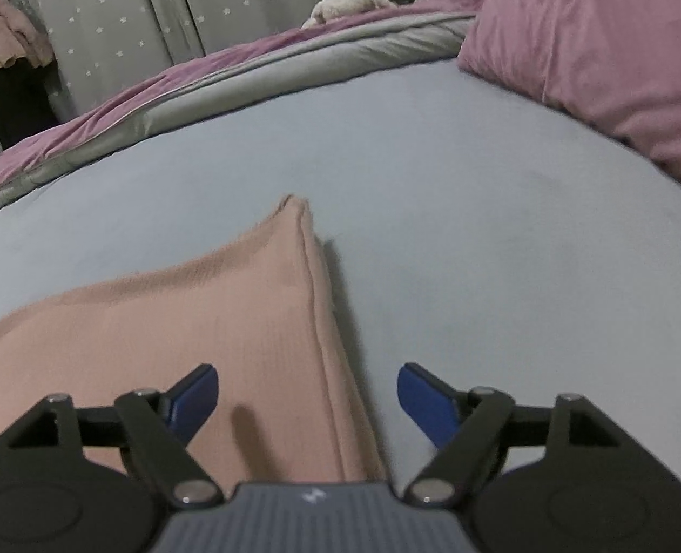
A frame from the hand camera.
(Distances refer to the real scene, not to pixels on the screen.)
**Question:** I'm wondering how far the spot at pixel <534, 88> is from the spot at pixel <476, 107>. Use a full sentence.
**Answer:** Going straight from the spot at pixel <476, 107> to the spot at pixel <534, 88> covers 8.7 centimeters.

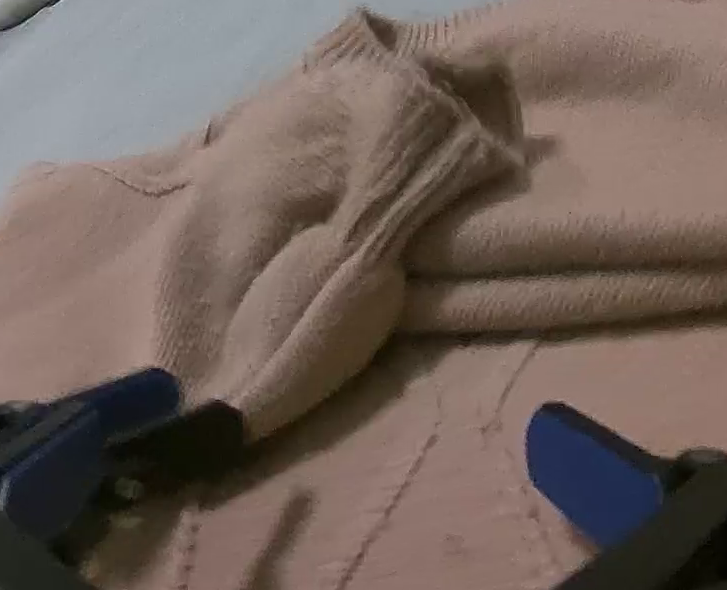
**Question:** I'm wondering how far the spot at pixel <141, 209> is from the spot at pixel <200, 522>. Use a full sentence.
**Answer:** Going straight from the spot at pixel <200, 522> to the spot at pixel <141, 209> covers 16.1 centimeters.

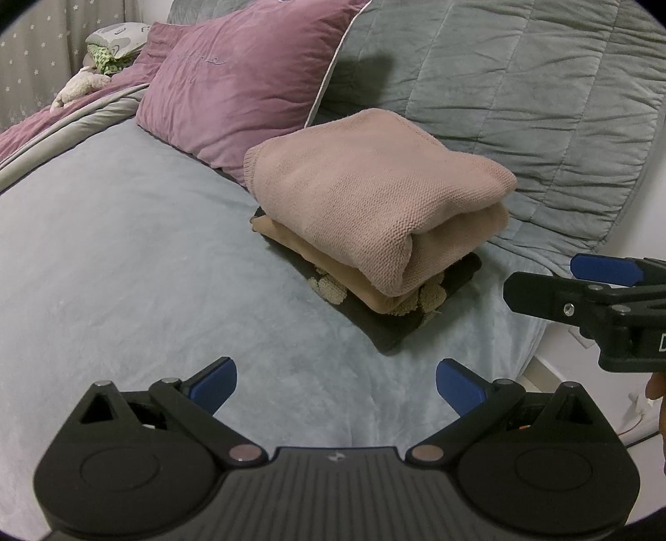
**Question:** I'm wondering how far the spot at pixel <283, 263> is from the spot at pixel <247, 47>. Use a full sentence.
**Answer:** Going straight from the spot at pixel <247, 47> to the spot at pixel <283, 263> covers 37.8 centimeters.

